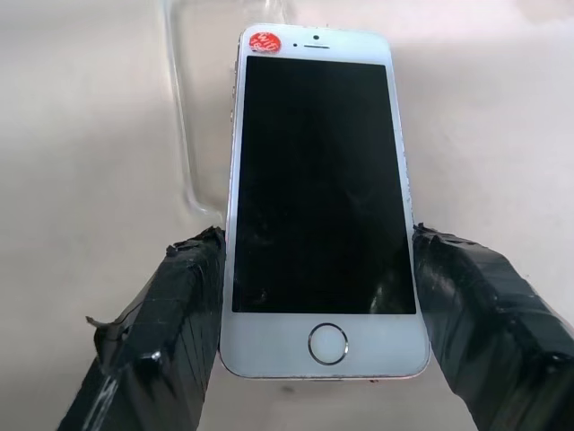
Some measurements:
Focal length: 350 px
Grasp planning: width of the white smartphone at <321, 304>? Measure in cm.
About 5.5 centimetres
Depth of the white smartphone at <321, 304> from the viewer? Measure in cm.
About 9.4 centimetres
